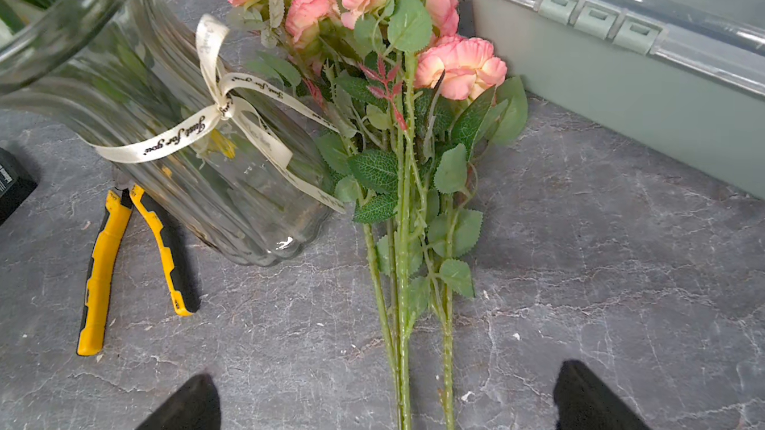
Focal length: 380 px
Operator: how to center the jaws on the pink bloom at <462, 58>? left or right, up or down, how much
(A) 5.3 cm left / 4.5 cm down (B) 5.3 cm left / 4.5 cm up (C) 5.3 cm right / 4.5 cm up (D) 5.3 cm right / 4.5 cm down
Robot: (C)
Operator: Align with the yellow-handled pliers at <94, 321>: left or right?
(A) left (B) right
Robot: (A)
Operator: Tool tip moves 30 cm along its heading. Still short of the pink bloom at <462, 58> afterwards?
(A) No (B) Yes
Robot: (A)
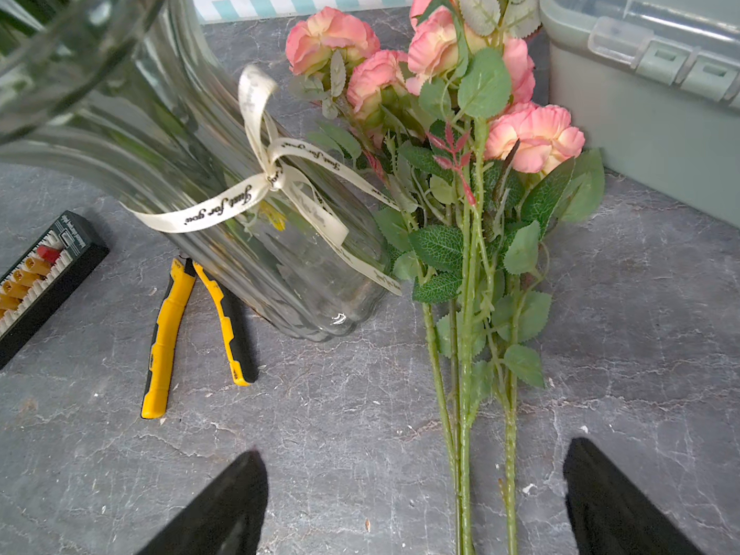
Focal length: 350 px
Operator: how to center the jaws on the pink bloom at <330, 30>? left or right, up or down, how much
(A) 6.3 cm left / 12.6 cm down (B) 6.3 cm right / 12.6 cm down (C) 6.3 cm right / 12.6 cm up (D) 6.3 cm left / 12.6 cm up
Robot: (D)
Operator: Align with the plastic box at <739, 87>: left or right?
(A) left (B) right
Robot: (B)
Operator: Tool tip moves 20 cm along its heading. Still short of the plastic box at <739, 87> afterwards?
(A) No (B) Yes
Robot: (A)
